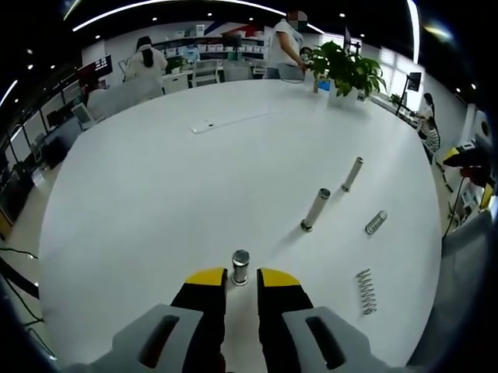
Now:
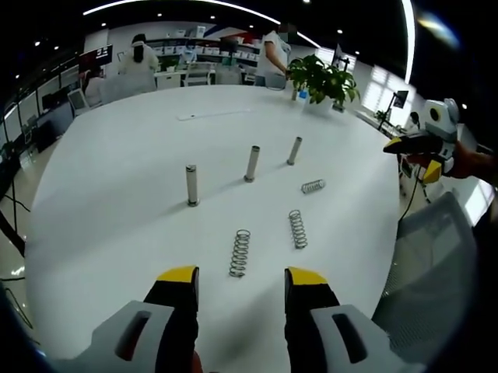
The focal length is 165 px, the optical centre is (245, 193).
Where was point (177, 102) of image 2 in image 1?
[188, 107]
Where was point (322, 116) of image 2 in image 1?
[350, 109]
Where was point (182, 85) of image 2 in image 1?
[190, 85]
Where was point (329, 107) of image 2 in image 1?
[355, 98]
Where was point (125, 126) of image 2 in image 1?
[129, 147]
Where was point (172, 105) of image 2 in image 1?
[182, 112]
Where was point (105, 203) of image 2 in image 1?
[117, 276]
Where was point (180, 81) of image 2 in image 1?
[188, 81]
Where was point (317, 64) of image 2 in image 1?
[338, 51]
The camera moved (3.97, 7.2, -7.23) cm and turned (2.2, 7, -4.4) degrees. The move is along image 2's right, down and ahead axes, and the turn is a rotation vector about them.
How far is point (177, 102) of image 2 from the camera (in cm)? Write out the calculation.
Match in image 1: (188, 107)
Lens distortion: too large to triangulate
Depth ~ 54.0 cm
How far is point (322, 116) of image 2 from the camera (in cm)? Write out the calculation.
Match in image 1: (350, 109)
Lens distortion: too large to triangulate
Depth ~ 75.5 cm
